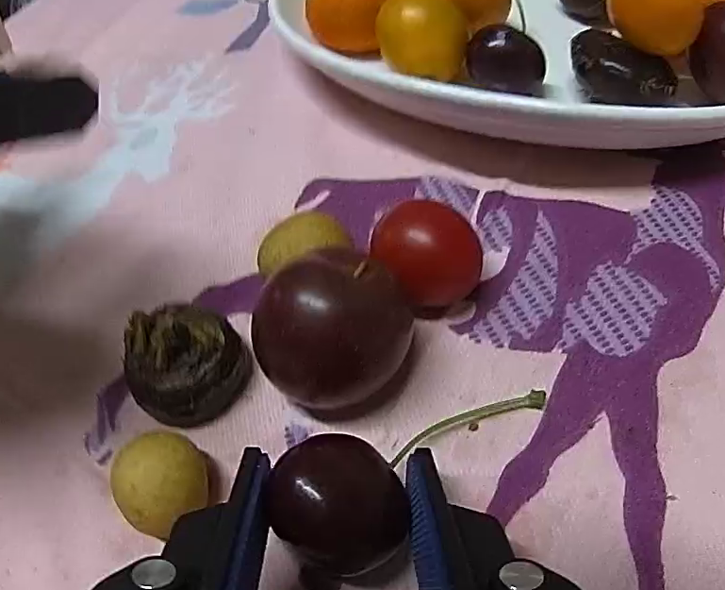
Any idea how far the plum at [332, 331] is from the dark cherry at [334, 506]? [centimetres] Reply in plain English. I'd say 3.9 cm.
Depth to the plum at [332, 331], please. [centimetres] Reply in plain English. That's 12.6 cm.
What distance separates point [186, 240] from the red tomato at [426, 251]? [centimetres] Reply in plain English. About 9.6 cm apart.
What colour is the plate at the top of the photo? The plate is white.
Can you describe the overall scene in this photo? A gripper is reaching over a table covered with a patterned pink cloth, where several small round fruits are lying. A plate holding more small fruits sits at the top of the view.
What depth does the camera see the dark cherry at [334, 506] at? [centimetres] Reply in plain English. Around 10.5 cm.
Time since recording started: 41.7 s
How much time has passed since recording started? 41.7 seconds have passed since recording started.
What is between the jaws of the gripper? A dark, round, cherry-like fruit with a stem is between the jaws.
